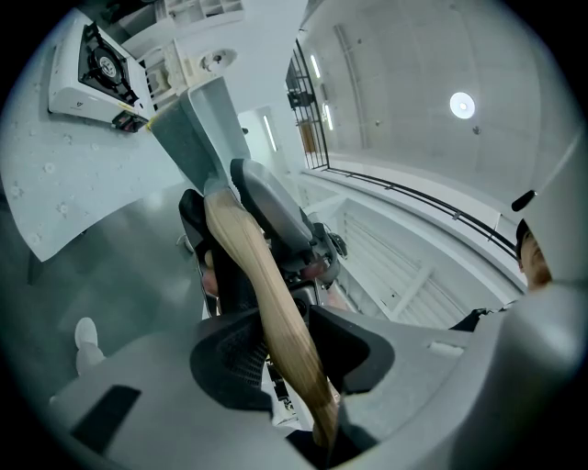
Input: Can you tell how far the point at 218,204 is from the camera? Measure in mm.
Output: That's 103 mm.
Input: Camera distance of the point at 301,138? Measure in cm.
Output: 331.7 cm or so.
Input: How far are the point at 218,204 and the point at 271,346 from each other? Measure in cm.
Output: Around 11.5 cm.
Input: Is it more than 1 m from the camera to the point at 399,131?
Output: yes
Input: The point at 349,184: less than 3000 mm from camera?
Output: yes
